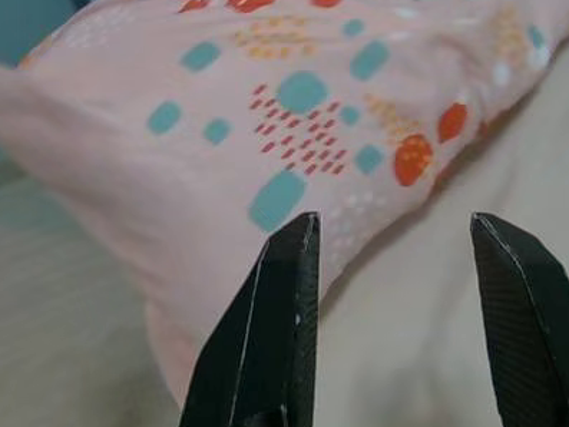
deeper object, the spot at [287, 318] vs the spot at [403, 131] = the spot at [403, 131]
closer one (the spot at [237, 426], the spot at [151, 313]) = the spot at [237, 426]
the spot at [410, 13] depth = 39.2 centimetres
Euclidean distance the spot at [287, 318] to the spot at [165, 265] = 31.1 centimetres
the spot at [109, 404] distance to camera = 92.2 centimetres
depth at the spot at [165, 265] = 38.3 centimetres
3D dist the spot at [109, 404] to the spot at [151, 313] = 47.8 centimetres
